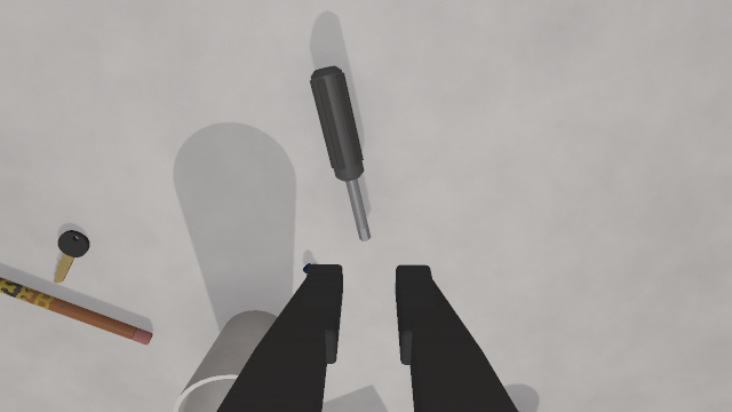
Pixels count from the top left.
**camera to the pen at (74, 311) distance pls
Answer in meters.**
Roughly 0.344 meters

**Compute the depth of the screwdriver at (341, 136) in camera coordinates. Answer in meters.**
Roughly 0.289 meters

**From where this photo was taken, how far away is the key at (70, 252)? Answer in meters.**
Roughly 0.331 meters

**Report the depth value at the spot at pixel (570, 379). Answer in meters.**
Roughly 0.404 meters

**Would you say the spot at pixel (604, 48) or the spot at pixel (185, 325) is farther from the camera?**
The spot at pixel (185, 325)

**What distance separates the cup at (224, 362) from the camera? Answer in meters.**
Roughly 0.295 meters

